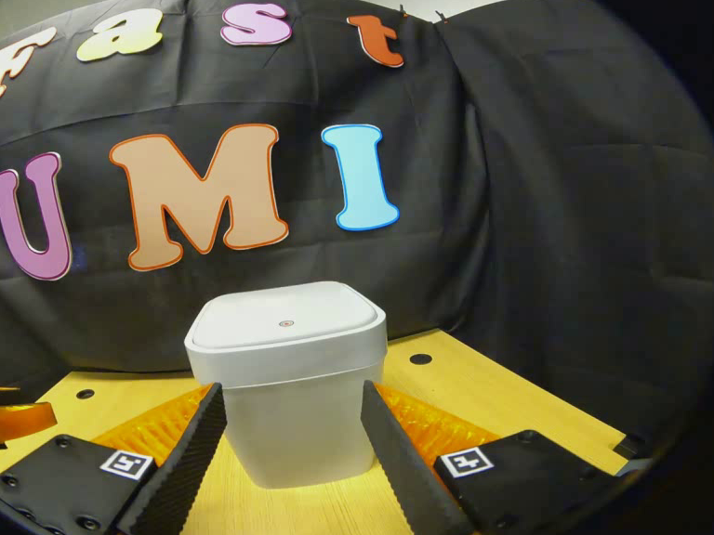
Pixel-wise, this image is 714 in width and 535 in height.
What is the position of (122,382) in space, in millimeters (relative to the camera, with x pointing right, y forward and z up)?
(-562, 516, -337)

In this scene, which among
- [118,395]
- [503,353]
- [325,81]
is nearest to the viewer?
[118,395]

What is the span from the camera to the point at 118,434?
0.067 m

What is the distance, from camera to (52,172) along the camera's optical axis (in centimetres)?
28.2

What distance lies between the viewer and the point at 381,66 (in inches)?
26.01

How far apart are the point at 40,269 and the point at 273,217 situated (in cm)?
55.9

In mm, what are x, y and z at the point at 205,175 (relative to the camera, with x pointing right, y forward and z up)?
(-285, 498, 206)

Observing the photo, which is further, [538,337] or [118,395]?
[538,337]

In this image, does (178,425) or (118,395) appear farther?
(118,395)

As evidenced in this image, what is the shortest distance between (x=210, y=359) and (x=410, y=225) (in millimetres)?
608

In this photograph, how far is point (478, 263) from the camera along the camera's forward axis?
83.5cm

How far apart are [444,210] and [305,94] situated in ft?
1.559

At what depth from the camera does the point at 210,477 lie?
30.4 cm

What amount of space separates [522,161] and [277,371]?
80.8 cm

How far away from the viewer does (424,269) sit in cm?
76.4

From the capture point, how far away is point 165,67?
0.395 metres

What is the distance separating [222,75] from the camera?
47.2 cm

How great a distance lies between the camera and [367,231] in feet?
2.297

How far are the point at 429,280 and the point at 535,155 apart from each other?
492mm

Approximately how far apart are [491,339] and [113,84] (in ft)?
4.258

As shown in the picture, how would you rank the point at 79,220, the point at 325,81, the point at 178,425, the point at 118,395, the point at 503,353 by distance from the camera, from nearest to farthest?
the point at 178,425
the point at 79,220
the point at 118,395
the point at 325,81
the point at 503,353

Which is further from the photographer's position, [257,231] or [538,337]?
[538,337]

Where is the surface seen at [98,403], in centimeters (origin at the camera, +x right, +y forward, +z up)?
(-55.3, 40.6, -36.2)
